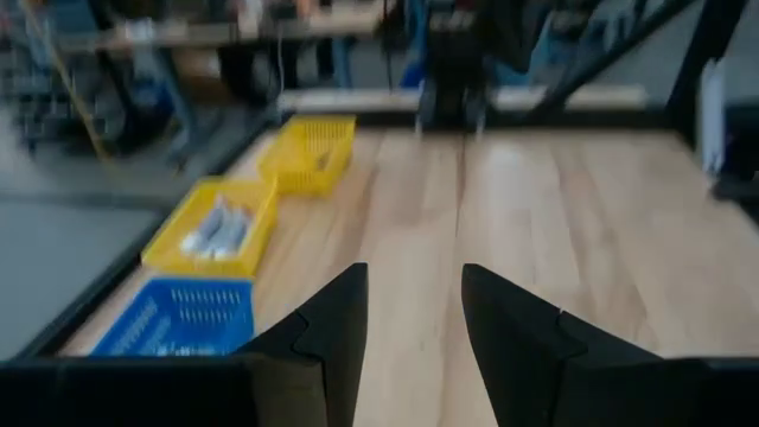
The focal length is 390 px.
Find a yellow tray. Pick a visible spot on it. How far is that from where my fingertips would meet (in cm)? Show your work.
Where the fingertips would meet: at (418, 284), depth: about 11.0 cm
Yellow tray: at (254, 195), depth: about 51.7 cm
Ahead = object depth - fingertip depth = 51.7 - 11.0 = 40.7 cm
Right of the fingertips: about -18.3 cm
Down from the fingertips: about -4.8 cm
Total distance = sqrt(ahead^2 + right^2 + down^2) = sqrt(40.7^2 + (-18.3)^2 + (-4.8)^2) = 44.9 cm
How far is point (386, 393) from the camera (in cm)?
32.4
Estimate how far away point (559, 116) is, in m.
0.66
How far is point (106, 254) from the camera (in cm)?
189.7
